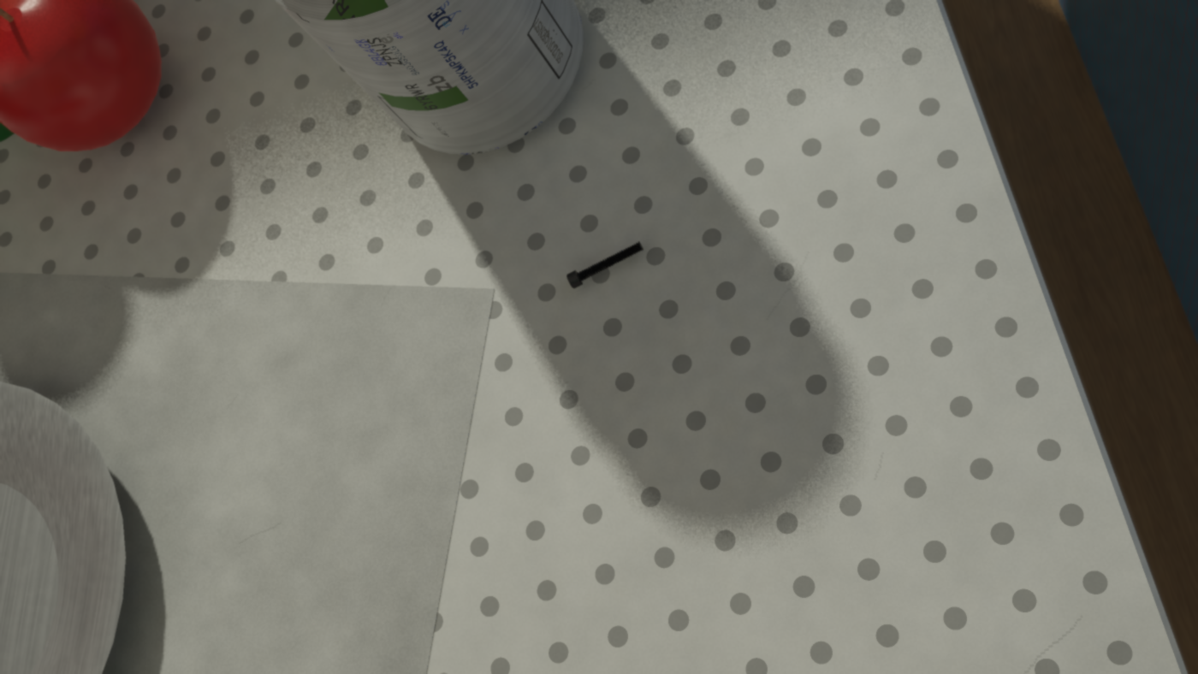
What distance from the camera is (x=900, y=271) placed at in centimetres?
47.8

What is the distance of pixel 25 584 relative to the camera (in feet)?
1.800

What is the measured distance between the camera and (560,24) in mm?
519

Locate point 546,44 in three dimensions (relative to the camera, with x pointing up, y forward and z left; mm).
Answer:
(110, 512, 20)

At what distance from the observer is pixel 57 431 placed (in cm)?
55.4

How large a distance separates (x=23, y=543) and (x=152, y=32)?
224 mm

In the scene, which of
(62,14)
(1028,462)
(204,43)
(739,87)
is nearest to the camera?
(1028,462)

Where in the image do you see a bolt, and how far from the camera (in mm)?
(602, 265), 511 mm

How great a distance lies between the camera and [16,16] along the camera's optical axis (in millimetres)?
557

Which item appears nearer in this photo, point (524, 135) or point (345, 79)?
point (524, 135)

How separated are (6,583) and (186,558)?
0.082 meters

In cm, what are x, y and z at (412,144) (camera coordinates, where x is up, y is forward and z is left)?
(7.9, 56.1, 7.7)

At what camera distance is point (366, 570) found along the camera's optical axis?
0.507 meters

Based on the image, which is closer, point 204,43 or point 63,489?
point 63,489

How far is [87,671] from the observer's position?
1.687 feet

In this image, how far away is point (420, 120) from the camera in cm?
51.9

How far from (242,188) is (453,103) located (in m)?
0.127

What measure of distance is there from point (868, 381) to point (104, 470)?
11.77 inches
